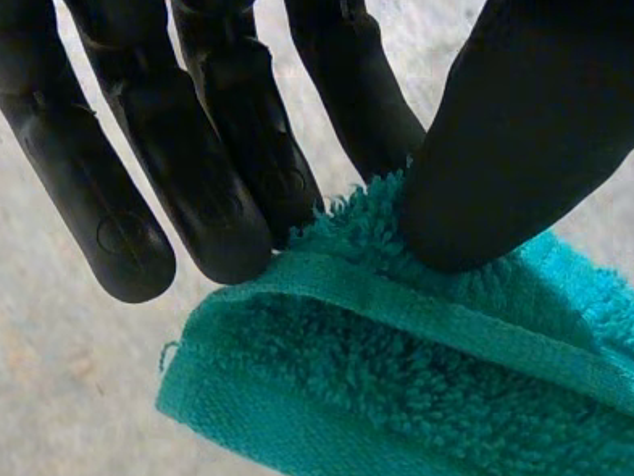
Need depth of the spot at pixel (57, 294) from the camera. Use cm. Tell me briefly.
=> 64.9 centimetres from the camera.
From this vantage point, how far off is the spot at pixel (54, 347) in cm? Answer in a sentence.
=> It's about 63.7 centimetres away.
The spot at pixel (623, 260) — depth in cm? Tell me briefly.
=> 83.0 centimetres or so.
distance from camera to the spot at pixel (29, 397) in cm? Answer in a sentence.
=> It's roughly 62.0 centimetres from the lens.
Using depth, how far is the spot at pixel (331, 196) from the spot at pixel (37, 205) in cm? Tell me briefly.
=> Straight line: 32.4 centimetres.
